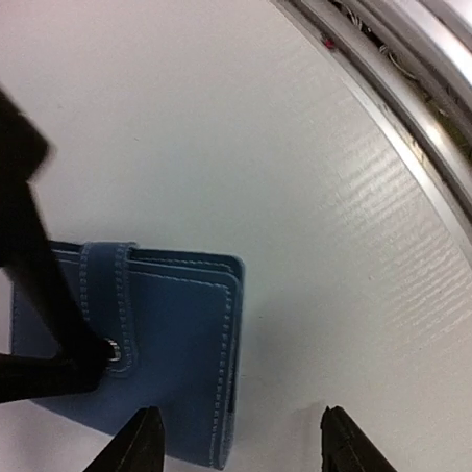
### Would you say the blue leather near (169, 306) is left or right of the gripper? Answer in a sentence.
To grasp the blue leather near (169, 306), the jaws have to slide left.

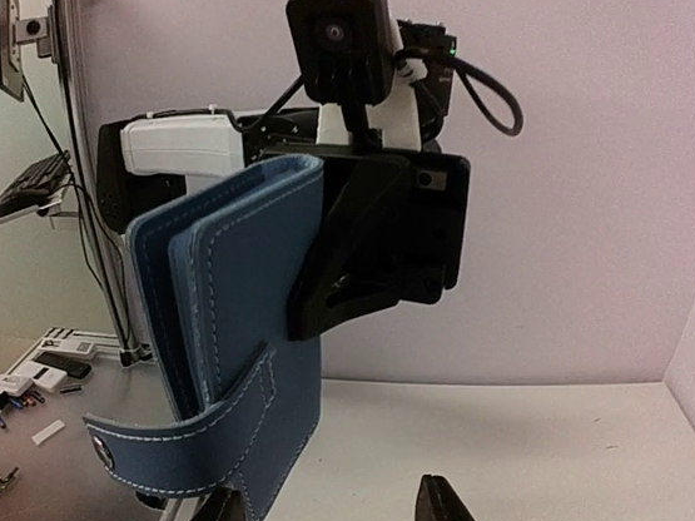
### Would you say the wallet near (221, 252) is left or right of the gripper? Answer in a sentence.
To grasp the wallet near (221, 252), the jaws have to slide left.

